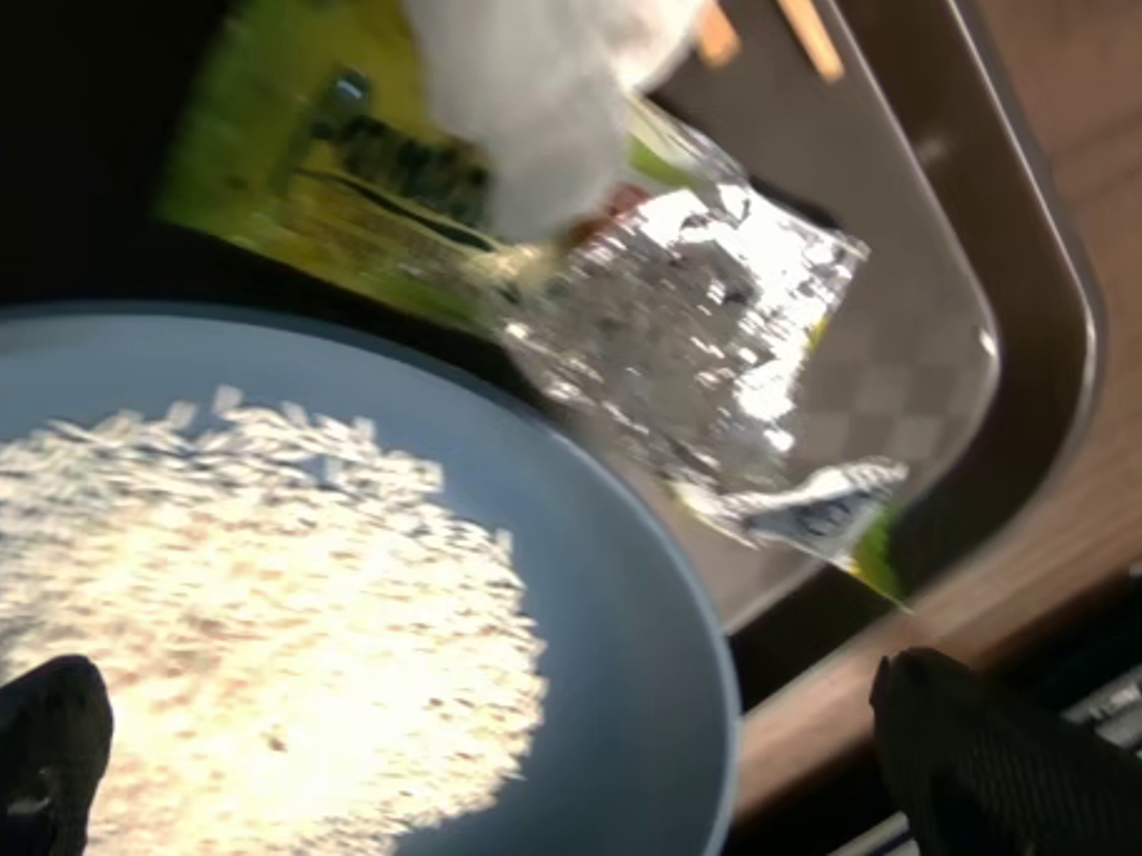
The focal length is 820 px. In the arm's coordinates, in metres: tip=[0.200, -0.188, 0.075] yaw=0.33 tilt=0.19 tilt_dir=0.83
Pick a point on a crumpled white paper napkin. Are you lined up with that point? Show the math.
Crumpled white paper napkin: pixel (539, 56)
Going straight down, the gripper lands at: (430, 448)
Offset right in the picture ≈ 0.016 m
Offset up in the picture ≈ 0.071 m
Picture right, in the arm's axes = (cos(yaw), sin(yaw)) = (cos(0.33), sin(0.33)) = (0.946, 0.324)
Picture up, in the arm's axes = (-sin(yaw), cos(yaw)) = (-0.324, 0.946)
Move = offset right × picture right + offset up × picture up = 0.016 × (0.946, 0.324) + 0.071 × (-0.324, 0.946) = (-0.008, 0.072) m
New position = tip + move = (0.200, -0.188) + (-0.008, 0.072) = (0.192, -0.116) m
Length of the move = √((-0.008)² + 0.072²) = 0.072 m
Lined up (within 0.02 m)? 0.072 ≥ 0.02, so no
